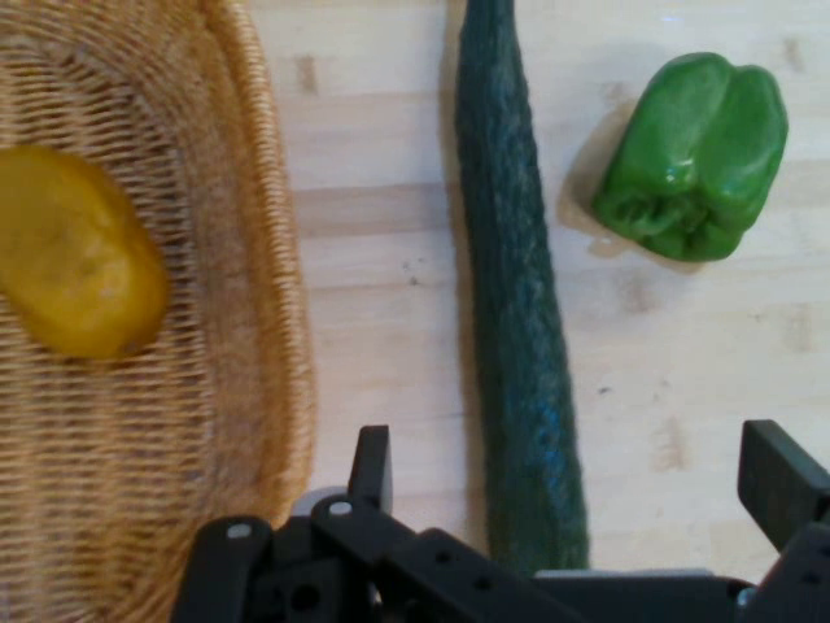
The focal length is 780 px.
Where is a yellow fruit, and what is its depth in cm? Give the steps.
Position in the image: (84, 286)
Edge pixels: (84, 160), (84, 357)
Size in the image = 357 - 160 = 197 px
Actual size: about 7.7 cm
Distance from the camera = focal length * actual size / size in the image = 780 * 7.7 / 197 = 30.5 cm
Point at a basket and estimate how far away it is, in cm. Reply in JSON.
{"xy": [179, 435], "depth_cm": 32.9}
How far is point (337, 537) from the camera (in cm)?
12.2
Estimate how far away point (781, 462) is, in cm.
15.0
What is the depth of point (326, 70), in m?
0.380
